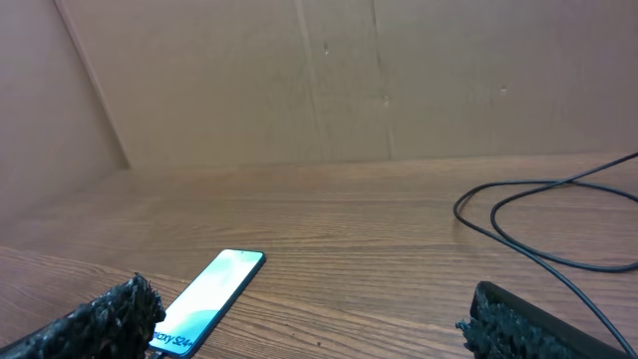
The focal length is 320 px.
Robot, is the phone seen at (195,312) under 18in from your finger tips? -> Yep.
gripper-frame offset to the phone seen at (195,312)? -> Left 5.4in, down 8.5in and forward 7.6in.
